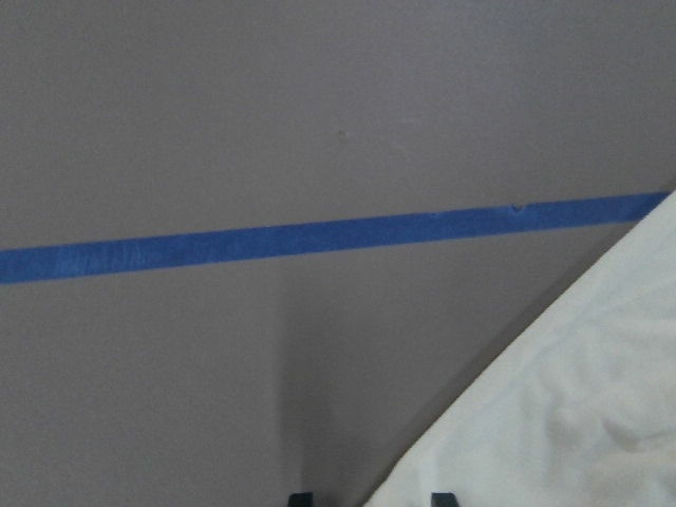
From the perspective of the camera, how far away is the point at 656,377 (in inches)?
7.04

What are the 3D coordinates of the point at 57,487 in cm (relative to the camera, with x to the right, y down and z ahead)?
(-8.1, 6.7, 14.1)

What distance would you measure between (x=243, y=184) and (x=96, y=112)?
1.88 inches

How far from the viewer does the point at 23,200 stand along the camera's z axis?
142 mm

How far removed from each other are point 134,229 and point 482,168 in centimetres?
11.6

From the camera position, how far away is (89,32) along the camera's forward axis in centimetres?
14.7

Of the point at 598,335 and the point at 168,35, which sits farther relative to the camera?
the point at 598,335

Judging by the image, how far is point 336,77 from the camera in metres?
0.16

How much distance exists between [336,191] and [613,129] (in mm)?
109

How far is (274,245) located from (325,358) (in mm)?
40

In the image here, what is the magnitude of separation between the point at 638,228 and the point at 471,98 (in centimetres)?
7.9

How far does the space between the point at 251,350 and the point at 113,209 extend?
0.06 m

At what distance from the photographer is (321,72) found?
0.16 metres

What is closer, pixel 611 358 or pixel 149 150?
pixel 149 150

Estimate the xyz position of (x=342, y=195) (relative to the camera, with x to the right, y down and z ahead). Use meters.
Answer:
(0.001, -0.020, 0.161)

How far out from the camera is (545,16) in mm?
179

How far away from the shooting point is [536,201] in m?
0.18

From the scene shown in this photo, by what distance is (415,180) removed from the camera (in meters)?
0.17

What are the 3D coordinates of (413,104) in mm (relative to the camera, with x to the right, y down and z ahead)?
(26, -52, 167)

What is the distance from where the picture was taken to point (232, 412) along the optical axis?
0.497 feet
